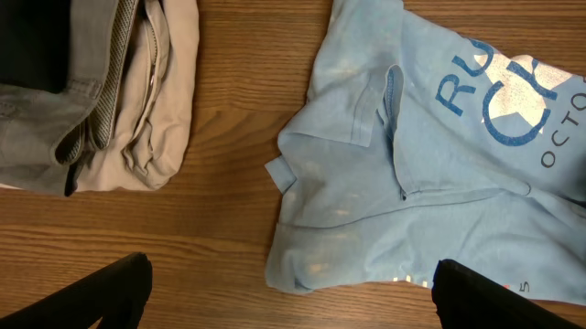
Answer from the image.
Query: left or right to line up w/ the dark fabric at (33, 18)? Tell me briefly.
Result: For the dark fabric at (33, 18), it's left.
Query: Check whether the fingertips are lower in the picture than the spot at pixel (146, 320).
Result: No.
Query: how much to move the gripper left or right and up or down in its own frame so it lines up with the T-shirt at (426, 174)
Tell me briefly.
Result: Move the gripper 112 mm right and 45 mm down.
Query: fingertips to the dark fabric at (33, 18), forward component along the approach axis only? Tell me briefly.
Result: Around 115 mm forward.
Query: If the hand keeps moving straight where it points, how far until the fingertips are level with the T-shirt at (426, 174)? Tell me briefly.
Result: 151 mm more.
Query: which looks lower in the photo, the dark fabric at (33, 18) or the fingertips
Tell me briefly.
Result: In the photo, the fingertips appear lower than the dark fabric at (33, 18).
